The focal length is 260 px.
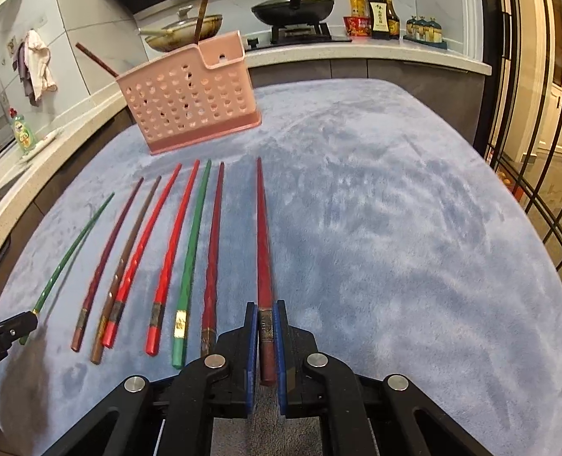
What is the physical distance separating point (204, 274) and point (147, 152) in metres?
0.308

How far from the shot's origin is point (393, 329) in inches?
5.16

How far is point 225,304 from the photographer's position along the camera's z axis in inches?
6.41

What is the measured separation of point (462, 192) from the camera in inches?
7.86

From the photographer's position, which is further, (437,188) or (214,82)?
(214,82)

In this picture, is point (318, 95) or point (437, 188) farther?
point (318, 95)

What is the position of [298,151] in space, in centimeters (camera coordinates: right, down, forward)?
(2.0, -8.5, 28.0)

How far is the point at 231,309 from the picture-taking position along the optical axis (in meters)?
0.159

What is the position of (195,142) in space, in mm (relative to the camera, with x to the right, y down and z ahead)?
(-124, -128, 353)

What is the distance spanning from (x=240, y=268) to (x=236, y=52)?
1.038 feet

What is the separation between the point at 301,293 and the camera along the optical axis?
0.521 ft

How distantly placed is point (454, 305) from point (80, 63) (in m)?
1.114

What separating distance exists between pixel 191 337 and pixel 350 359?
98 mm

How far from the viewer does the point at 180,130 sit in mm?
342

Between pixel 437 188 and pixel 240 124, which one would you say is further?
pixel 240 124

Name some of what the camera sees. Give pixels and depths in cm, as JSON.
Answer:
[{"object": "dark red chopstick", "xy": [263, 233], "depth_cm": 19.1}, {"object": "pink perforated holder", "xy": [188, 100], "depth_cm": 31.0}]

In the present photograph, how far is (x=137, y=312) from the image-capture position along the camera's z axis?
167 mm

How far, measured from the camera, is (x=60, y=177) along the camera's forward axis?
1.419 feet
